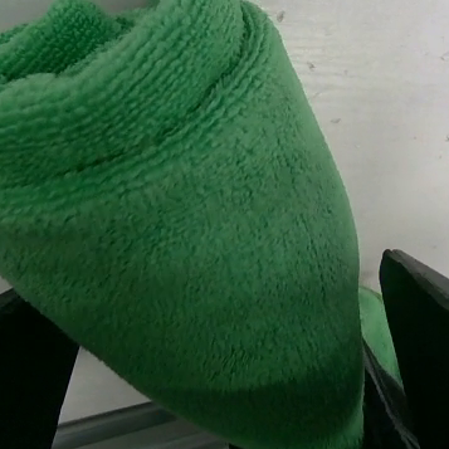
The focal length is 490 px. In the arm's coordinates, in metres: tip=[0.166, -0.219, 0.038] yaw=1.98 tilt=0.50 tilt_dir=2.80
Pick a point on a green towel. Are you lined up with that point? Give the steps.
Green towel: at (132, 161)
Going straight down, the gripper lands at: (237, 258)
Error right in the image ~ -0.031 m
Error up in the image ~ 0.057 m
Image right, in the arm's axes = (cos(yaw), sin(yaw)) = (cos(1.98), sin(1.98)) = (-0.398, 0.917)
Image up, in the arm's axes = (-sin(yaw), cos(yaw)) = (-0.917, -0.398)
Move = error right * image right + error up * image up = -0.031 * (-0.398, 0.917) + 0.057 * (-0.917, -0.398) = (-0.040, -0.051) m
Goal = tip + move = (0.166, -0.219) + (-0.040, -0.051) = (0.126, -0.270) m
Distance to move = sqrt((-0.040)**2 + (-0.051)**2) = 0.065 m
Lined up (within 0.02 m)? 0.065 >= 0.02, so no
